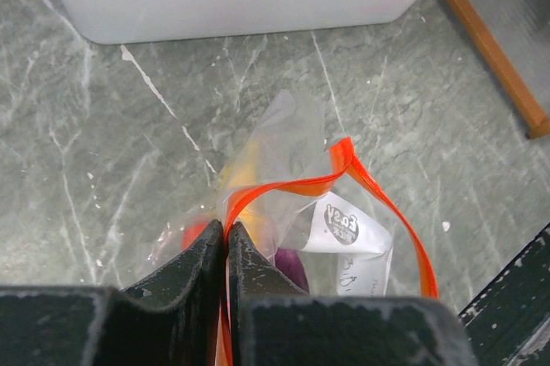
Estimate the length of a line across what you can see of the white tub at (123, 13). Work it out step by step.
Physical size ≈ 35.0 cm
Edge pixels: (69, 14), (400, 14)
Size in the image = 400 − 69 = 331 px
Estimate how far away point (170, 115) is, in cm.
36.4
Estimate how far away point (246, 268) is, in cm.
9.3
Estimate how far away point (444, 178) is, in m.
0.394
